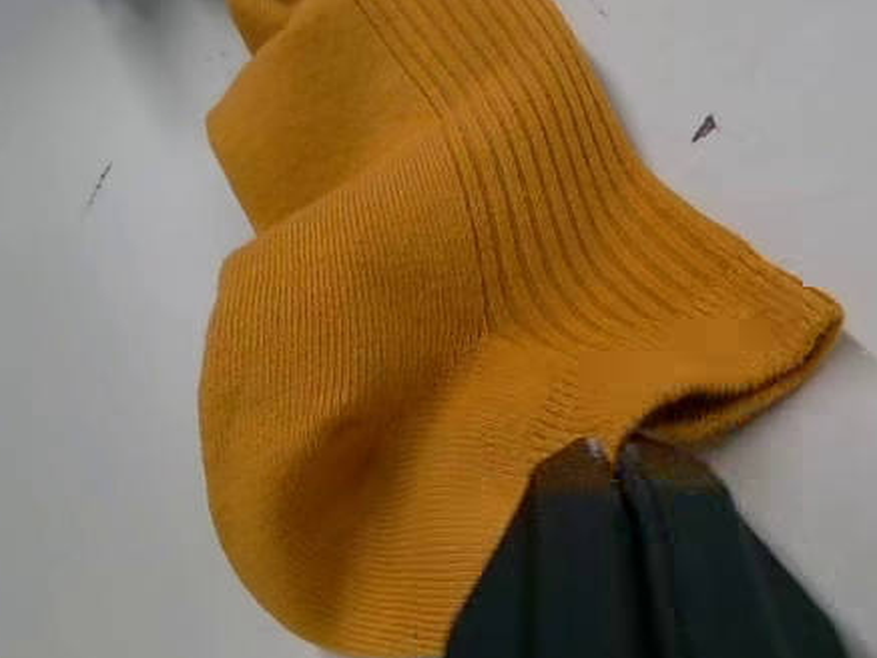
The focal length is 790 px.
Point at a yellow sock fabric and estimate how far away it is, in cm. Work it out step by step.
Pixel: (468, 291)
Opposite edges: (207, 469), (604, 97)
Span in pixels = √((604 - 207)² + (469 - 97)²) = 544 px
True span ≈ 8.8 cm
Depth = focal length × true span / span in pixels = 790 × 8.8 / 544 = 12.8 cm
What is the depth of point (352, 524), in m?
0.11
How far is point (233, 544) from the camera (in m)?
0.11
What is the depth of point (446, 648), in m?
0.06
